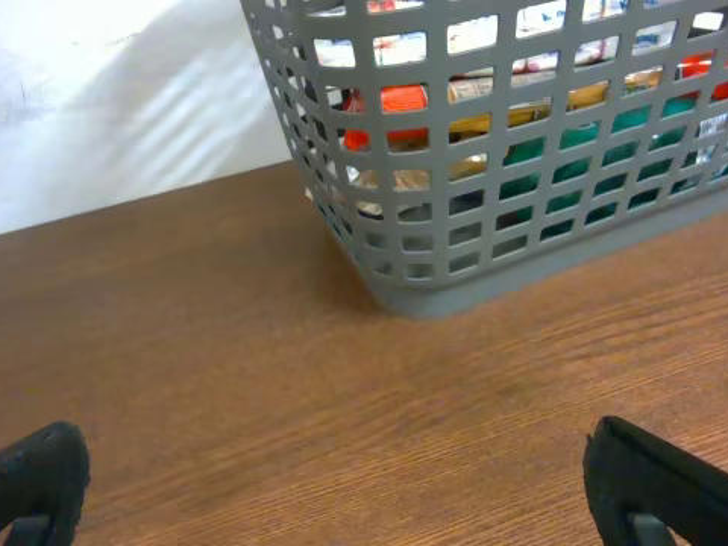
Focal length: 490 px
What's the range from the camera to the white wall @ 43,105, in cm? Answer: Somewhere near 50.2 cm.
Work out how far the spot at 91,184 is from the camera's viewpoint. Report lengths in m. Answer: 0.559 m, roughly.
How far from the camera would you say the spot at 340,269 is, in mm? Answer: Its depth is about 415 mm.
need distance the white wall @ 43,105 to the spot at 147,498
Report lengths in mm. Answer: Somewhere around 438 mm.
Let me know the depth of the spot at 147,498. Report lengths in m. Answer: It's 0.268 m away.
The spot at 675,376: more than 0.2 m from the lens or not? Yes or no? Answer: yes
